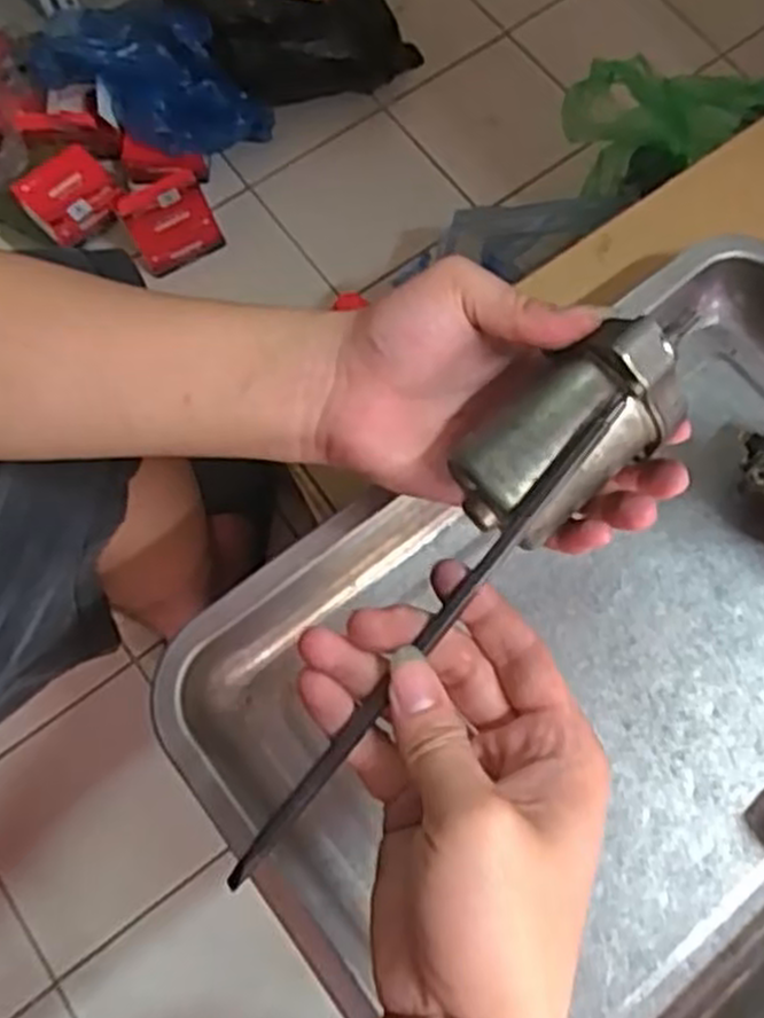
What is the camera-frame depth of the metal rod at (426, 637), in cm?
31.8
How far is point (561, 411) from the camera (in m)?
0.328
